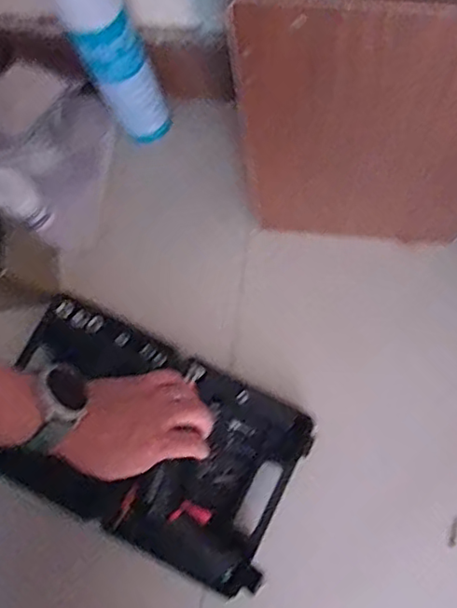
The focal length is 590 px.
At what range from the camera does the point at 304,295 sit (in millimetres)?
733

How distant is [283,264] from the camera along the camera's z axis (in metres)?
0.724

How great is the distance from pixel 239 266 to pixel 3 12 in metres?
0.399

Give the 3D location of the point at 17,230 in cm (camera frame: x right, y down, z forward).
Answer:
(-23.3, -8.2, 66.8)

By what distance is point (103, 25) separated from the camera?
54.9 centimetres

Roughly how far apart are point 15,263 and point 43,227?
0.065 meters

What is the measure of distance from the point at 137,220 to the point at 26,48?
248 millimetres

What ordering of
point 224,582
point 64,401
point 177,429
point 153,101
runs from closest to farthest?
point 64,401 < point 177,429 < point 224,582 < point 153,101

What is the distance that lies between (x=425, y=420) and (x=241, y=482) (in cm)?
24.4

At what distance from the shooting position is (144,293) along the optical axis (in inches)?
29.29

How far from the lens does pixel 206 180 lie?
741 millimetres

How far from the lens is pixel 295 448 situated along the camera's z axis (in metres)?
0.657

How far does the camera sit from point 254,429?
0.678 meters

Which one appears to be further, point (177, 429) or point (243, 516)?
point (243, 516)

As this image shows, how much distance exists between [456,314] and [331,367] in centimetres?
17.0

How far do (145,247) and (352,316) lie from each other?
0.905 feet

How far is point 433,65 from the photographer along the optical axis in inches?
14.41

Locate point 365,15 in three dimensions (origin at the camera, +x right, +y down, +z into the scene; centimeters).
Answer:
(7.7, -16.2, 31.9)

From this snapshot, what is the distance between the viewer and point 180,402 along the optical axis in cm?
56.0

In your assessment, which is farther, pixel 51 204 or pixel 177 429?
pixel 51 204

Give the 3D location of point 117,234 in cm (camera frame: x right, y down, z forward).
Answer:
(-13.9, -8.8, 74.4)

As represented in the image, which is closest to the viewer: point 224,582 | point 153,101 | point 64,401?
point 64,401

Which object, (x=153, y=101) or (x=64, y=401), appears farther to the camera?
(x=153, y=101)
